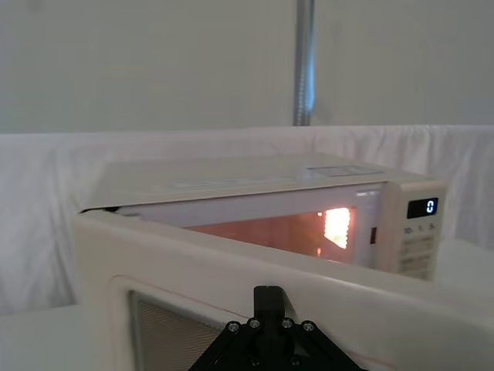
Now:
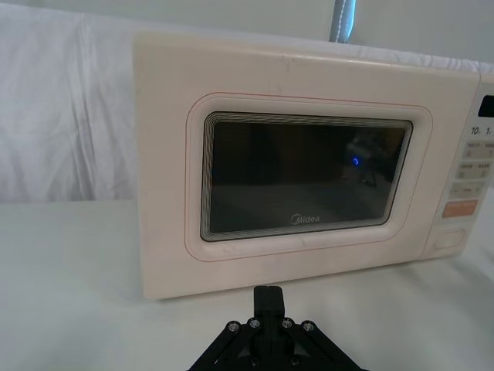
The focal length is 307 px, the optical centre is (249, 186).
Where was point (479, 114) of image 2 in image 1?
[408, 217]
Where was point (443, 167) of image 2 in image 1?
[384, 266]
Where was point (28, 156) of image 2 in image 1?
[8, 266]
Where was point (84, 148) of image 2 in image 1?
[62, 251]
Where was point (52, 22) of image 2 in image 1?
[29, 145]
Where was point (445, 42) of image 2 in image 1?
[402, 104]
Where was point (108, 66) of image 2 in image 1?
[82, 176]
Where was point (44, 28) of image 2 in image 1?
[22, 152]
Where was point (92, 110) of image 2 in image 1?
[68, 216]
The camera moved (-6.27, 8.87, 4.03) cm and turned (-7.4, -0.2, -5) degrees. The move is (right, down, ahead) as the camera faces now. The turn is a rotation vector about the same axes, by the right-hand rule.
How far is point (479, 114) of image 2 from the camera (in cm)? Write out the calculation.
Same point in image 1: (408, 217)
Lens distortion: small
Corrected for the turn = (408, 217) rotated by (7.4, 0.2, 5) degrees = (407, 191)
Parallax in y = 191 − 114 = 77 px
Pixels from centre = 191 − 186 = 5 px
Depth = (focal length × move down − pixels from centre × move ahead) ÷ parallax = (307 × 8.87 − 5 × 4.03) ÷ 77 = (2723.09 − 20.15) ÷ 77 = 2702.94 ÷ 77 = 35.1 cm
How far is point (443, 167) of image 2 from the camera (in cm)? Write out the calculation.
Same point in image 1: (384, 266)
Lens distortion: small
Corrected for the turn = (384, 266) rotated by (7.4, 0.2, 5) degrees = (376, 236)
Parallax in y = 236 − 167 = 69 px
Pixels from centre = 236 − 186 = 50 px
Depth = (focal length × move down − pixels from centre × move ahead) ÷ parallax = (307 × 8.87 − 50 × 4.03) ÷ 69 = (2723.09 − 201.5) ÷ 69 = 2521.59 ÷ 69 = 36.5 cm
